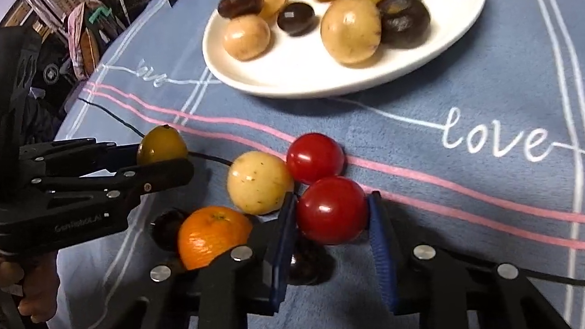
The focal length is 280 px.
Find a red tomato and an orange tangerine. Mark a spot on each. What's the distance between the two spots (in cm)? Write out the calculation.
Red tomato: pixel (333, 210), depth ≈ 10.8 cm
Orange tangerine: pixel (213, 235), depth ≈ 12.2 cm
Difference across the image ≈ 6.3 cm
Depth difference = 12.2 - 10.8 = 1.4 cm
Distance = √(difference across the image² + depth difference²) = √(6.3² + 1.4²) = 6.5 cm
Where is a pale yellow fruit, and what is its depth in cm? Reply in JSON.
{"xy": [260, 181], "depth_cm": 14.2}
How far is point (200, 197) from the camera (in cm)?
18.2
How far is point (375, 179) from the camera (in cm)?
15.1
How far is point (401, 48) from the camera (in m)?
0.184
